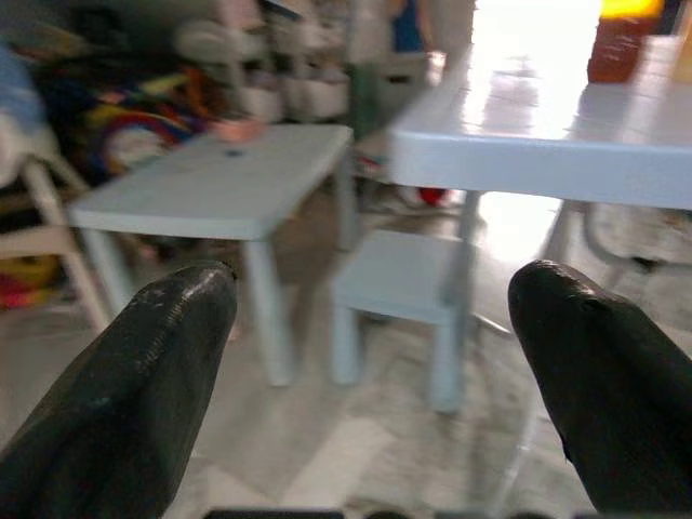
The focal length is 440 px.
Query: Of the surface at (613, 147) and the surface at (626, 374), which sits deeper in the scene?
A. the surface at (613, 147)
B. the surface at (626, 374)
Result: A. the surface at (613, 147)
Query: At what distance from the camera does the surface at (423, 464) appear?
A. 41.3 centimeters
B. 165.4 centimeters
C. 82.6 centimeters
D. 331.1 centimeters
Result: C. 82.6 centimeters
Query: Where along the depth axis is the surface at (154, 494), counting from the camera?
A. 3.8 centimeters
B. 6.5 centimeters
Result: B. 6.5 centimeters
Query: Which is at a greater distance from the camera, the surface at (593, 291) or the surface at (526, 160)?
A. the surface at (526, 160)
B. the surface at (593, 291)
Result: A. the surface at (526, 160)
